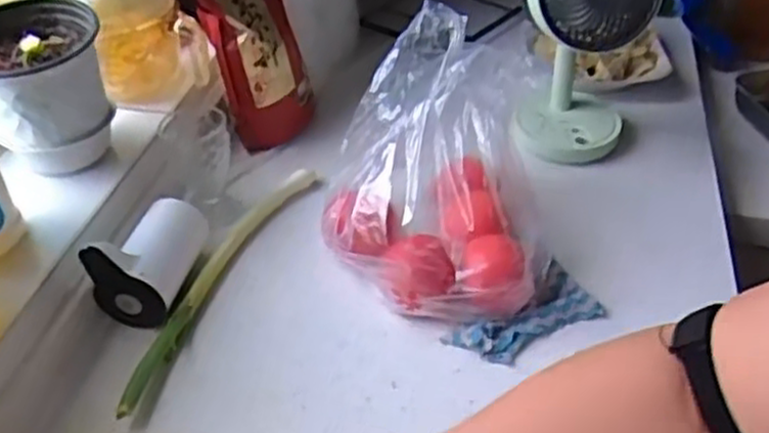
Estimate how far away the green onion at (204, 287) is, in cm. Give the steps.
Edges: (311, 170), (116, 411)
Real size ≈ 29.8 cm
Size in pixels = sqrt((311 - 116)^2 + (411 - 170)^2) = 310 px
Focal length ≈ 790 px
Depth = focal length * real size / size in pixels = 790 * 29.8 / 310 = 75.9 cm
